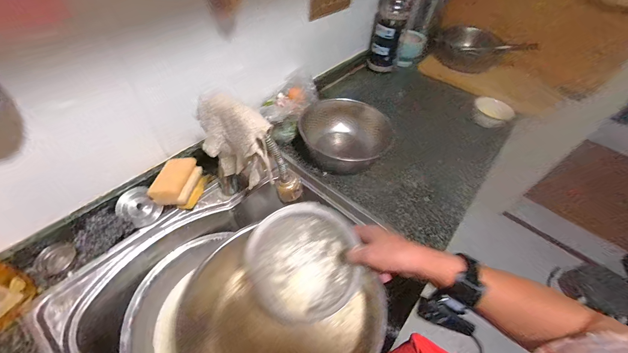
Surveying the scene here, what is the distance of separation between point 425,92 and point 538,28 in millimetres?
350

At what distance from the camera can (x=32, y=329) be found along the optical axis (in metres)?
0.423

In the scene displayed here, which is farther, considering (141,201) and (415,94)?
(415,94)

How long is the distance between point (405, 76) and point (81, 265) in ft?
3.634

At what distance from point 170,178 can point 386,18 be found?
0.825m

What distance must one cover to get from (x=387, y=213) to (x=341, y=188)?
12.1cm

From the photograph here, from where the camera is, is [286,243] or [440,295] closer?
[440,295]

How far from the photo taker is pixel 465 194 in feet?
2.226

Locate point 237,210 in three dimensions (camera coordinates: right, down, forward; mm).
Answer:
(-198, 88, 700)

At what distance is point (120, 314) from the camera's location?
506 millimetres

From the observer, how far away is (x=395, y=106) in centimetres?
109.5

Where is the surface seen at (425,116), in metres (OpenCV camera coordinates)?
(0.425, -0.228, 1.034)

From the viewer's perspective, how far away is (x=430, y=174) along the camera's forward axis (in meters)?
0.717

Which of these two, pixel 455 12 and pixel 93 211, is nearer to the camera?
pixel 93 211

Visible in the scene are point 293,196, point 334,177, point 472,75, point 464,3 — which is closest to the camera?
point 293,196

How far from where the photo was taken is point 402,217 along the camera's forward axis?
62.7cm

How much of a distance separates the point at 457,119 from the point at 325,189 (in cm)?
58.5

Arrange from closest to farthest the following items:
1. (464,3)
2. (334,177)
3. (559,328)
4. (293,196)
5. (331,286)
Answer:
1. (559,328)
2. (331,286)
3. (293,196)
4. (334,177)
5. (464,3)

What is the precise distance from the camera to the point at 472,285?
33.6 centimetres

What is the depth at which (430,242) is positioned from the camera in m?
0.590

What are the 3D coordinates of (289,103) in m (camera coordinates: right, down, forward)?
(-0.063, -0.187, 0.699)

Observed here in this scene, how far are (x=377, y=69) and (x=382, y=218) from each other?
66.8cm

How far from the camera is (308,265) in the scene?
45.8cm
